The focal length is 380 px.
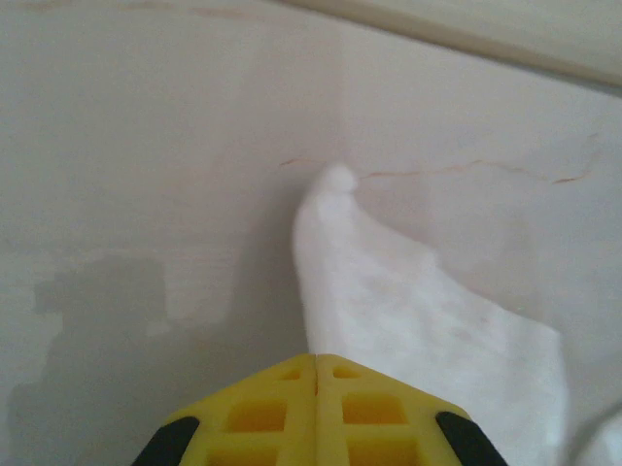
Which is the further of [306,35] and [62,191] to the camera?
[306,35]

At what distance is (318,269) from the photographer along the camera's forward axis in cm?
14.2

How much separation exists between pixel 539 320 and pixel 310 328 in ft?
0.441

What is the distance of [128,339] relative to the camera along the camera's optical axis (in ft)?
0.364

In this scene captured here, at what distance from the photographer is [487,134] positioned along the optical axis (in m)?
0.198

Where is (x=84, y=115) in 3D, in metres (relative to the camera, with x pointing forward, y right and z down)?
(0.113, -0.068, -0.035)

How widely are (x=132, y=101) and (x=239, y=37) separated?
0.155 ft

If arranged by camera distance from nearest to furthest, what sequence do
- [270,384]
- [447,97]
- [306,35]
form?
[270,384] → [306,35] → [447,97]

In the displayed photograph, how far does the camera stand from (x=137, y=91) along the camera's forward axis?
0.397ft

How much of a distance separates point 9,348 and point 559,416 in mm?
236

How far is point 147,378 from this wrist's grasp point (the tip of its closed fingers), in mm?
54

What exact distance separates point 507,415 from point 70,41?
0.746ft

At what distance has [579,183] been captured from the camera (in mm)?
232

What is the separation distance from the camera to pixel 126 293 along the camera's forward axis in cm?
11.2

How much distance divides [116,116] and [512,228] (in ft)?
0.611

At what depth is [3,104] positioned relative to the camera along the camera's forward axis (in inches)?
4.11

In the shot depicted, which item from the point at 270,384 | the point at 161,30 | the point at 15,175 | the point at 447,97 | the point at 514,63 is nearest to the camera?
the point at 270,384

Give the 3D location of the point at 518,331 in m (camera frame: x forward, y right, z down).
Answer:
(0.188, 0.103, 0.049)

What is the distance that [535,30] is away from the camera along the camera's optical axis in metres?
0.211

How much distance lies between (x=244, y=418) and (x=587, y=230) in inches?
9.50

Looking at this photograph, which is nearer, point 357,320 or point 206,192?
point 206,192

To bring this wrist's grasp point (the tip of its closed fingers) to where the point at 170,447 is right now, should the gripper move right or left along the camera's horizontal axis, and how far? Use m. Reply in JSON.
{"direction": "left", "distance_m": 0.022}

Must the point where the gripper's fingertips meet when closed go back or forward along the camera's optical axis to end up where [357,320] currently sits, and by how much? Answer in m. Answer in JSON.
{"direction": "forward", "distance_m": 0.054}

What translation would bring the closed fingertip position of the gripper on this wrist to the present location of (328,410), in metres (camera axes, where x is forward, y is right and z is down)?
(-0.028, 0.001, -0.004)

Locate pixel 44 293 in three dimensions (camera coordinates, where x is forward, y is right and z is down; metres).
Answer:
(0.103, -0.073, 0.017)

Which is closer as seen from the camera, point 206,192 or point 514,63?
point 206,192

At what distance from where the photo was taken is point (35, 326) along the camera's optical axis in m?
0.101
